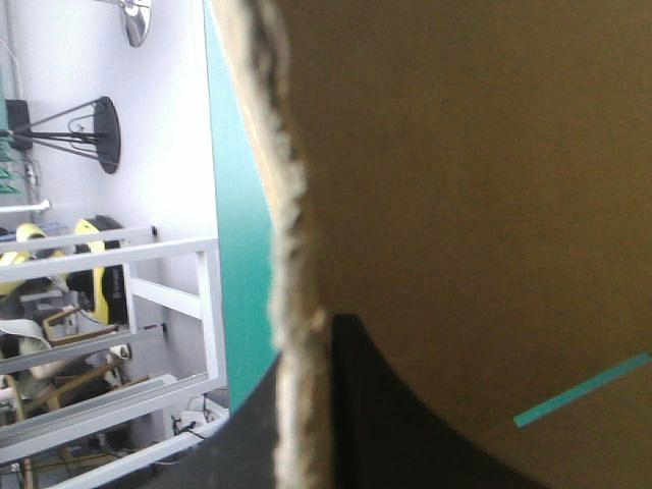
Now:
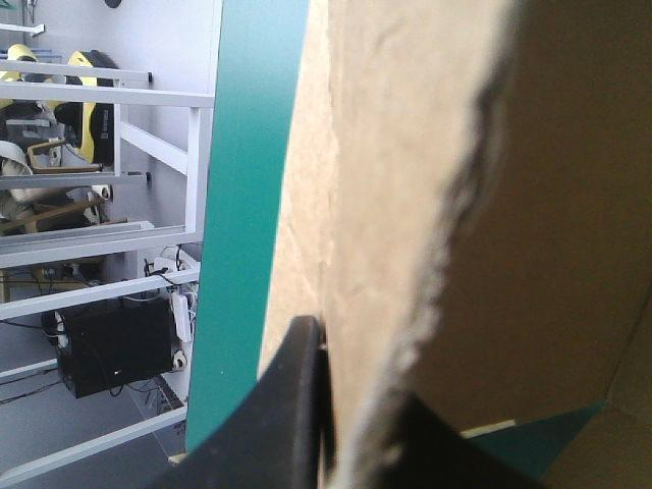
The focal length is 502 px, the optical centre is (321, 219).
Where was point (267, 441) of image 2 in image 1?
on the gripper
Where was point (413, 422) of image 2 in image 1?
on the gripper
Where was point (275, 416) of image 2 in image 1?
on the gripper
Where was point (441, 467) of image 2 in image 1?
on the gripper
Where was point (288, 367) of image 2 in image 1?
on the gripper
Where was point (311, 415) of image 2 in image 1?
on the gripper
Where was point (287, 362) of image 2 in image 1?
on the gripper
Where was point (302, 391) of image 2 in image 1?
on the gripper
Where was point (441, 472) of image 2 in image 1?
on the gripper
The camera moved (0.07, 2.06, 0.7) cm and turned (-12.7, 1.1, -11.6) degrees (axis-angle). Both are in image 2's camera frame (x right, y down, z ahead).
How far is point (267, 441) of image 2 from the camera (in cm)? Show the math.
Match in image 1: it moves with the camera, so can't triangulate
Depth ≈ 6.9 cm
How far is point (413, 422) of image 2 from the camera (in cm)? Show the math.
Match in image 1: it moves with the camera, so can't triangulate
Depth ≈ 7.3 cm
